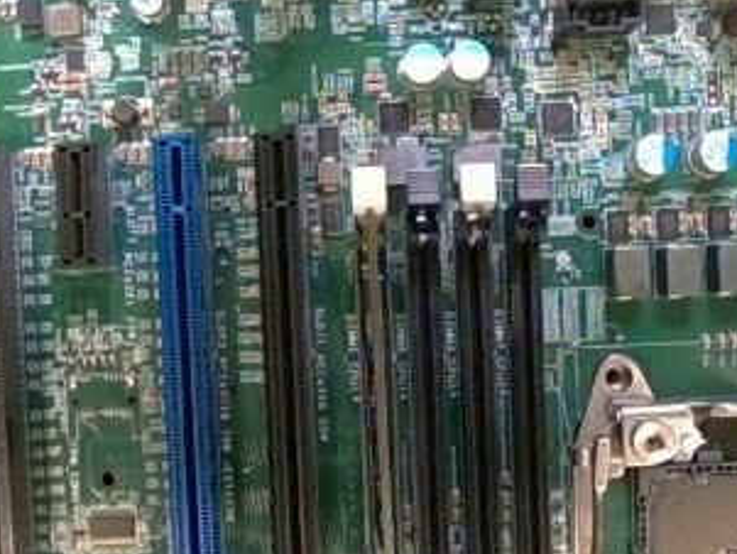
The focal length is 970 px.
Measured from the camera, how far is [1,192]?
0.20 metres

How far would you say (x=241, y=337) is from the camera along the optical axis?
0.666 feet

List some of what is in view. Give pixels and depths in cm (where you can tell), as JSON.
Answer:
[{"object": "ram", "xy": [385, 454]}, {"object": "motherboard", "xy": [101, 91], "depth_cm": 20.3}]

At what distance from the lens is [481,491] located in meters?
0.20

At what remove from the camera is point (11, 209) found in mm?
201

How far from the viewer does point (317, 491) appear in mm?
201

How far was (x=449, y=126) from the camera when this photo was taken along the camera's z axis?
20.4cm

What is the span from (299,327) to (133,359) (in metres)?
0.04

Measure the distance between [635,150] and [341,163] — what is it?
5.9 centimetres

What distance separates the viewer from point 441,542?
0.20 metres

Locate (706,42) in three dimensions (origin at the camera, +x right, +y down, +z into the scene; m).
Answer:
(0.070, -0.048, 0.205)

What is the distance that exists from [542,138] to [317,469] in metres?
0.08

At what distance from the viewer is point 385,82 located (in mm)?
204

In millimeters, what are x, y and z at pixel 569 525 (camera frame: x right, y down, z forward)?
(42, 52, 202)

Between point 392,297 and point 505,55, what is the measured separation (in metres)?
0.06
